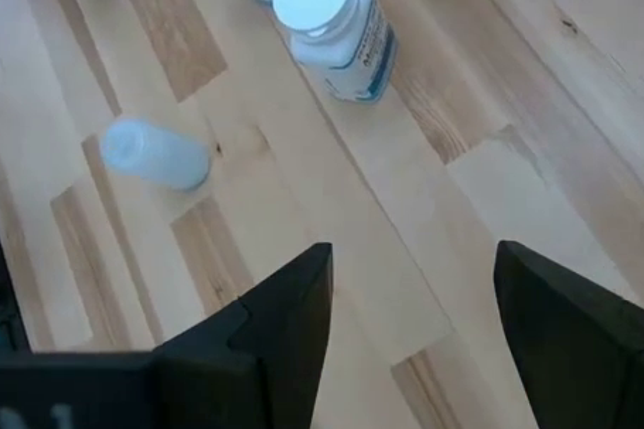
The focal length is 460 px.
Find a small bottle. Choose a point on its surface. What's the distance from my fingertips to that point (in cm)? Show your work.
Where the fingertips would meet: pixel (419, 265), depth ≈ 10.9 cm
Small bottle: pixel (156, 152), depth ≈ 27.0 cm
Ahead = object depth − fingertip depth = 27.0 − 10.9 = 16.1 cm
Right of the fingertips ≈ -13.9 cm
Down from the fingertips ≈ -3.9 cm
Straight-line distance = √(ahead² + right² + down²) = √(16.1² + (-13.9)² + (-3.9)²) = 21.6 cm
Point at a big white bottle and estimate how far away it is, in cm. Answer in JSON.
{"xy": [331, 19], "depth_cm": 21.2}
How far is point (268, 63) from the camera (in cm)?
31.6
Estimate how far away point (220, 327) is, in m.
0.066
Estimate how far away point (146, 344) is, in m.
0.304
